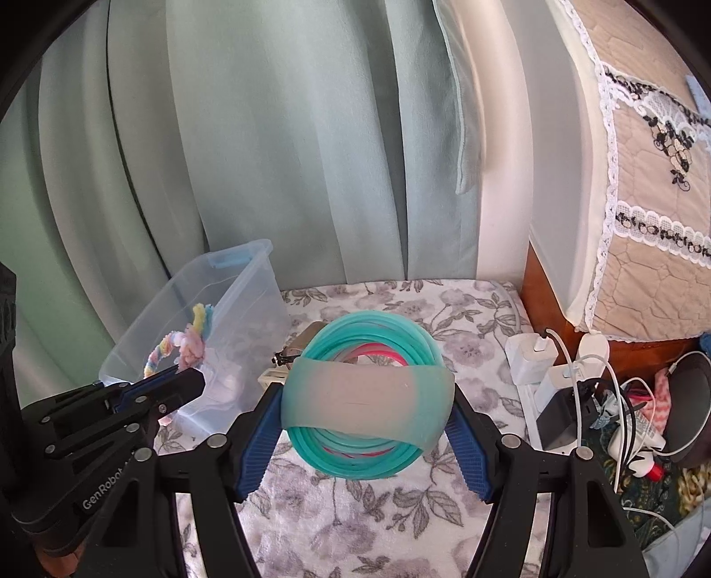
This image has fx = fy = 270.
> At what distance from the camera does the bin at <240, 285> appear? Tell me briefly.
The bin at <240, 285> lies at roughly 311 millimeters from the camera.
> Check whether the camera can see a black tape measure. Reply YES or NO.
NO.
